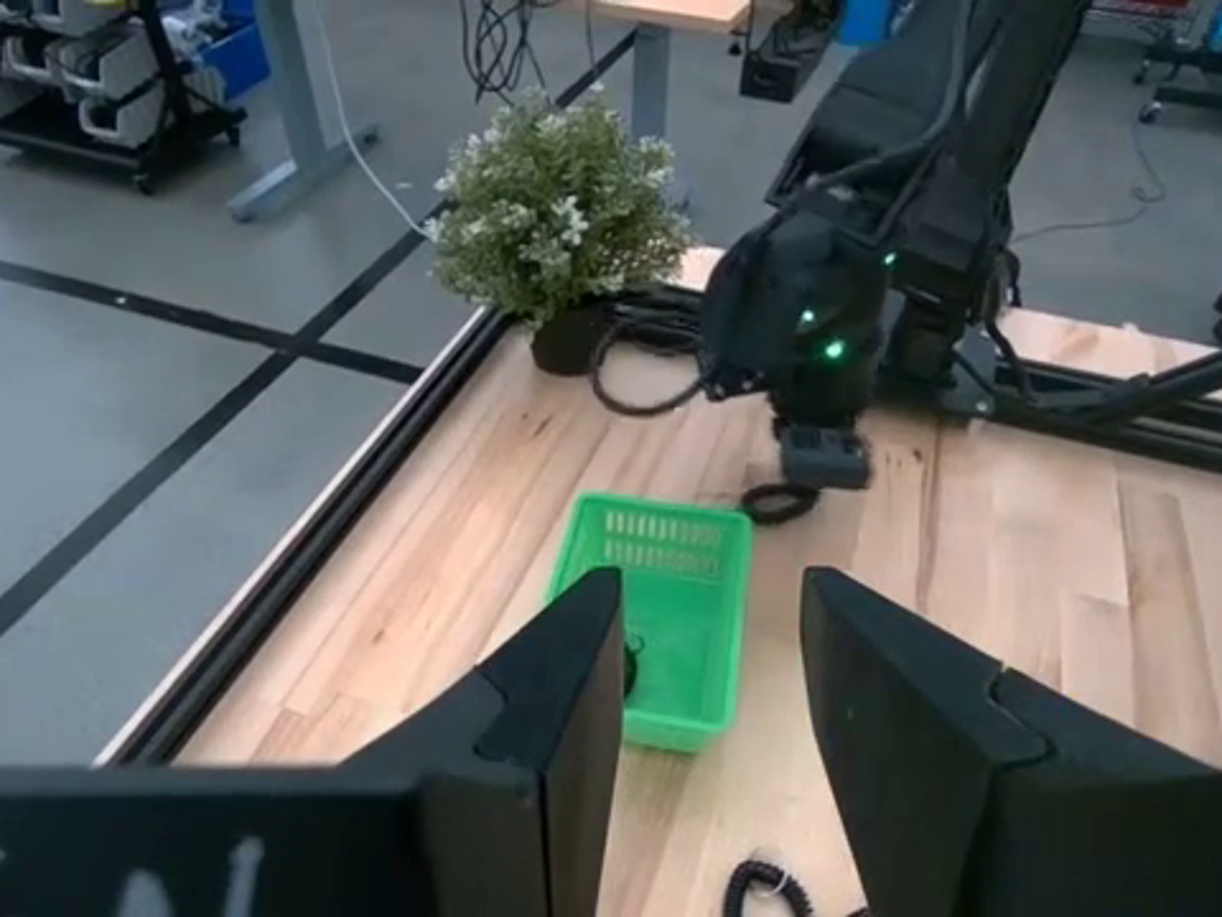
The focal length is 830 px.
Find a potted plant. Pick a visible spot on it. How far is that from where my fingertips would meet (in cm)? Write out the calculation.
Where the fingertips would meet: at (717, 609), depth ~ 11.0 cm
Potted plant: at (563, 233), depth ~ 57.1 cm
Forward = object depth - fingertip depth = 57.1 - 11.0 = 46.1 cm
Right of the fingertips ~ -6.3 cm
Down from the fingertips ~ -18.0 cm
Distance = sqrt(forward**2 + right**2 + down**2) = sqrt(46.1**2 + (-6.3)**2 + (-18.0)**2) = 49.9 cm
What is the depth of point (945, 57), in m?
0.438
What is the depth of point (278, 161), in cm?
288.6
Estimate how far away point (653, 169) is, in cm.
61.8
